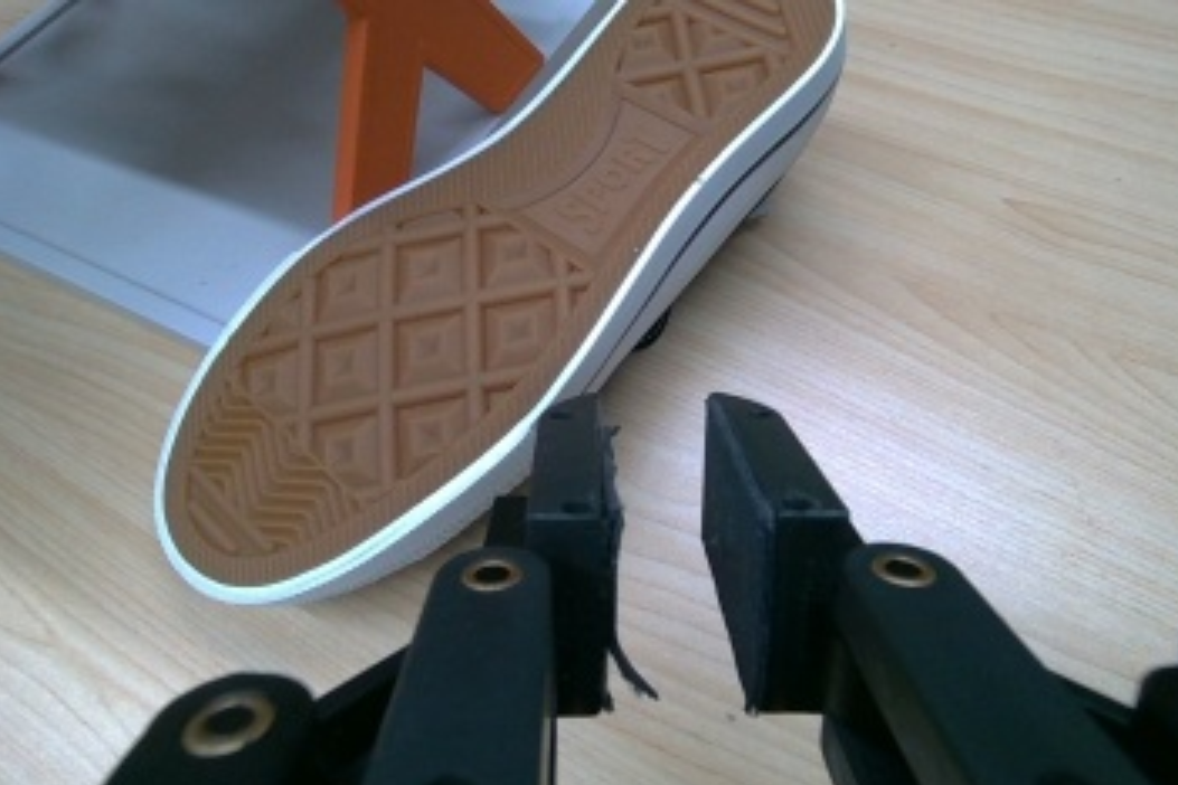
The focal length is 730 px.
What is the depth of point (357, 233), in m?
0.207
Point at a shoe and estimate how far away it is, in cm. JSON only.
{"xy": [471, 300], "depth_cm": 18.9}
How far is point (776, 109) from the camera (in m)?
0.201
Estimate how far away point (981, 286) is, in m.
0.259
